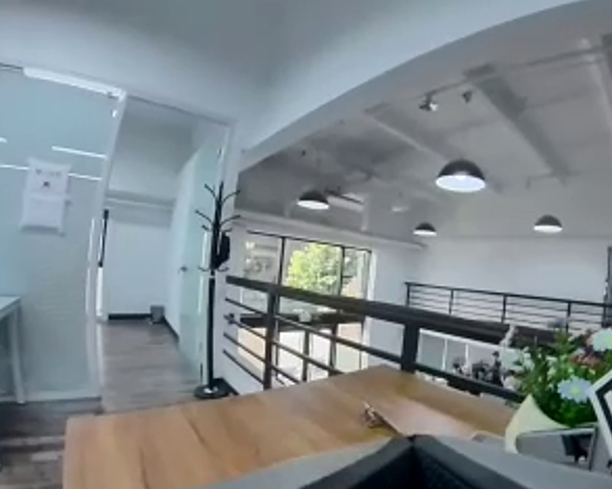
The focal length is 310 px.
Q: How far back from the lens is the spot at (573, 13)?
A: about 75 cm
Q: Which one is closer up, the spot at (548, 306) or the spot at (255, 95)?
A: the spot at (255, 95)
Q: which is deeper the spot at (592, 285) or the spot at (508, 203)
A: the spot at (508, 203)
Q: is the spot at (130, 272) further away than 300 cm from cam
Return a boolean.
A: true
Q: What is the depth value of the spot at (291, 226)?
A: about 663 cm
